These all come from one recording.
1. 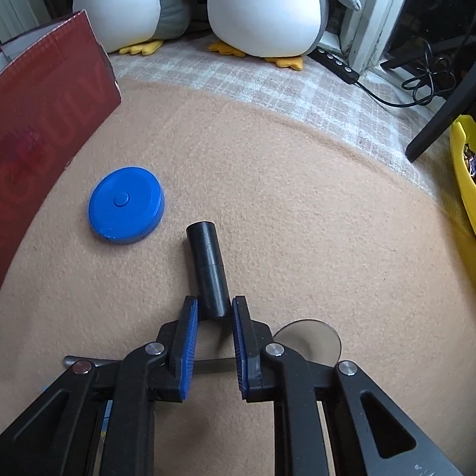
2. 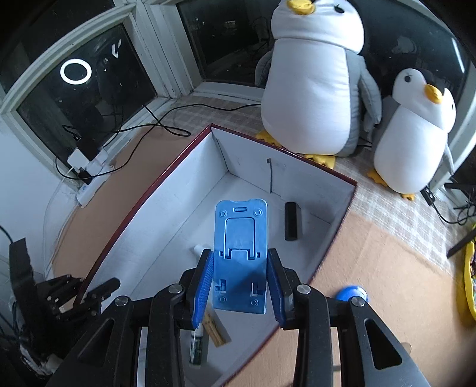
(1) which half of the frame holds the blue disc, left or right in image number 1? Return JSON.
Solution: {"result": "left"}
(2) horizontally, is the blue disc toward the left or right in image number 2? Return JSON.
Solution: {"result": "right"}
